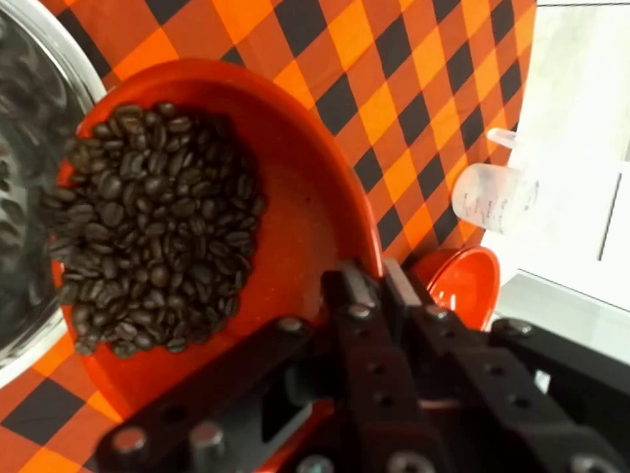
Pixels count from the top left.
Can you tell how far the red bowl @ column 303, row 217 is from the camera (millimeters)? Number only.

196

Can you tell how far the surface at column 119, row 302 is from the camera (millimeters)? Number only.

191

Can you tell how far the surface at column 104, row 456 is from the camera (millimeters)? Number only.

76

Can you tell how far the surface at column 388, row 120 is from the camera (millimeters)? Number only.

469

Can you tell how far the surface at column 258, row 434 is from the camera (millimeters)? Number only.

105

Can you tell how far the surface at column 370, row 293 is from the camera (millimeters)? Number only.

146

